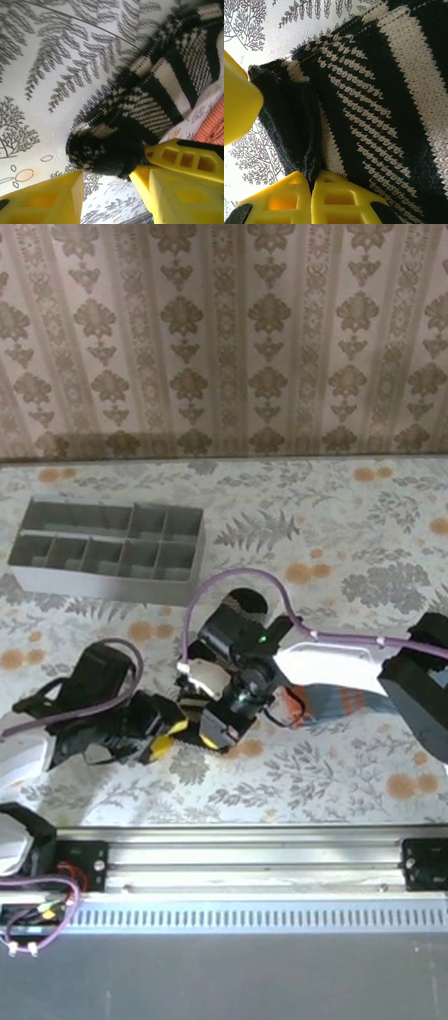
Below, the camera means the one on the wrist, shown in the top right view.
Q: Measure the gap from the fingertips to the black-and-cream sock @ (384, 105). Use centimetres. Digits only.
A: 5.2
